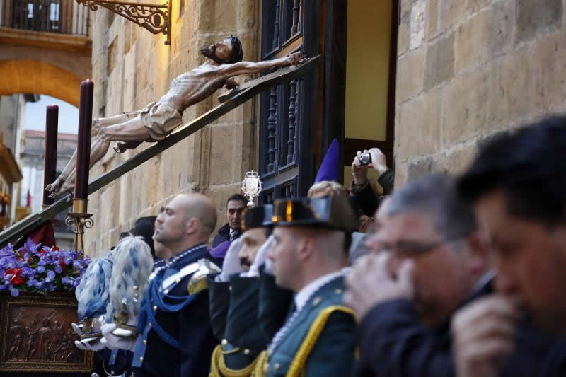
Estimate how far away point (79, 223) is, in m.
11.393
